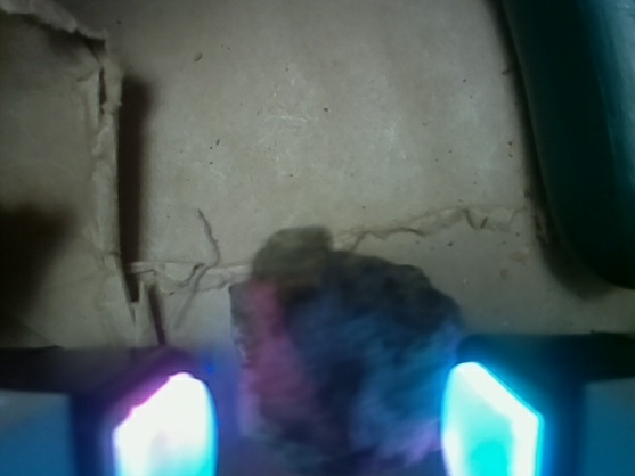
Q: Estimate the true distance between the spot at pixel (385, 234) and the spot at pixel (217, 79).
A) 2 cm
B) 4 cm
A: B
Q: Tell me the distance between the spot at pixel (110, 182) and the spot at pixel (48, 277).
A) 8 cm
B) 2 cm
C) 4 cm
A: B
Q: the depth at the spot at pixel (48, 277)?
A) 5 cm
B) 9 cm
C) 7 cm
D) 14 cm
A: C
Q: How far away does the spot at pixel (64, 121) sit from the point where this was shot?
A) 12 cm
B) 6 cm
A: B
